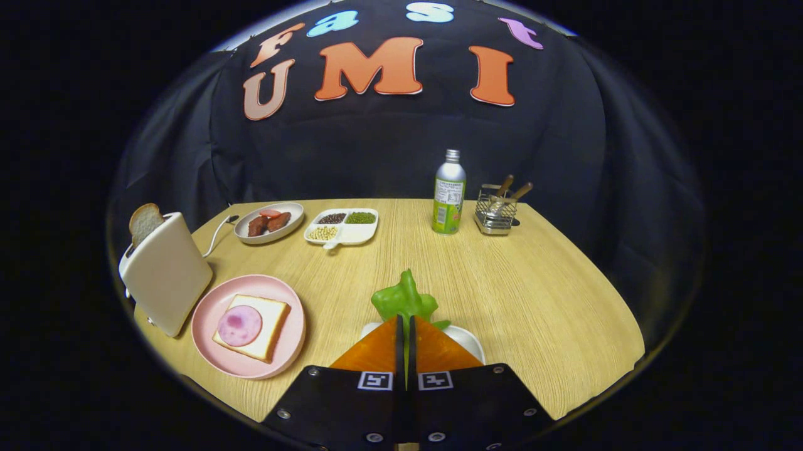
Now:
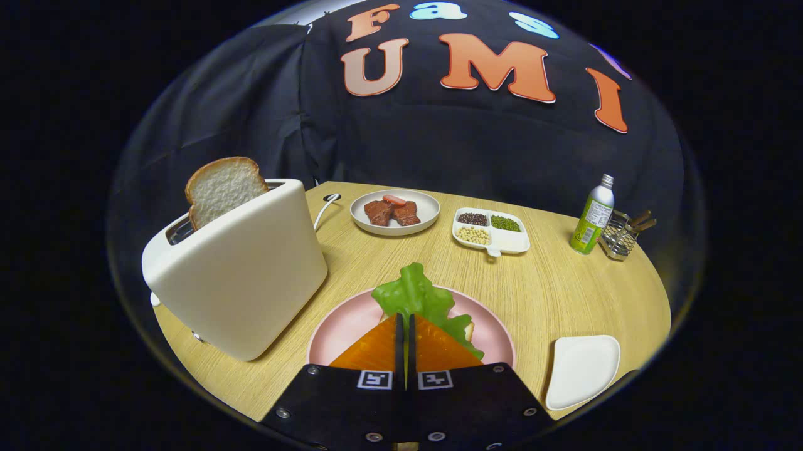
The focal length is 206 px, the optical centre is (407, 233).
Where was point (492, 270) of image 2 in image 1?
[330, 261]
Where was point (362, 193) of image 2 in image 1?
[254, 210]
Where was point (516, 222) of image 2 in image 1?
[373, 215]
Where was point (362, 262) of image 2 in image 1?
[236, 267]
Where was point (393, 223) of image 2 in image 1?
[265, 233]
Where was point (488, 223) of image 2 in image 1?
[343, 220]
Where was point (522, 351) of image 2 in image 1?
[333, 334]
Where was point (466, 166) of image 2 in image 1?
[342, 170]
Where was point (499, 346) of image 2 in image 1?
[300, 323]
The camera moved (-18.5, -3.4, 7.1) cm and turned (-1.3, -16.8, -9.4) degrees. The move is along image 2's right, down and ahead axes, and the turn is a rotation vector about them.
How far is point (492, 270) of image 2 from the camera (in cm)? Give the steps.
Same point in image 1: (330, 261)
Lens distortion: too large to triangulate
Depth by eye: about 32.5 cm
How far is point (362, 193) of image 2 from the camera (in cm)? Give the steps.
Same point in image 1: (254, 210)
Lens distortion: too large to triangulate
Depth by eye: about 63.7 cm
